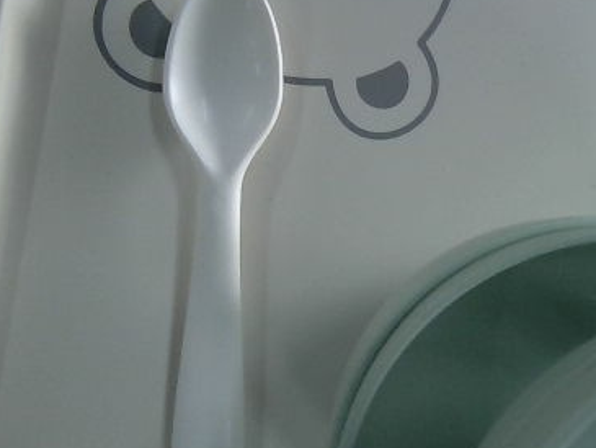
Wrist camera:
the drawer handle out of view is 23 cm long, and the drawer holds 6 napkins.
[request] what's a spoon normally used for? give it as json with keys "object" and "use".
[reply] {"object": "spoon", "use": "scooping, stirring or eating food"}
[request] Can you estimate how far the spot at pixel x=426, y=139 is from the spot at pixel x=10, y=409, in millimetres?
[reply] 149 millimeters
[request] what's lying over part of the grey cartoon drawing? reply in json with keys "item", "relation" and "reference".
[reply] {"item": "white spoon", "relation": "on", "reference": "grey cartoon drawing"}
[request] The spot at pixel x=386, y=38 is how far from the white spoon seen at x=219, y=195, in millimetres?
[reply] 69 millimeters
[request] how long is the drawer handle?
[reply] the drawer handle is 23 cm long.
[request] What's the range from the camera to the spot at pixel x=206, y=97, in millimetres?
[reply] 220 millimeters
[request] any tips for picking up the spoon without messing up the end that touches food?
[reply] grip it by the handle and keep off the rounded end.
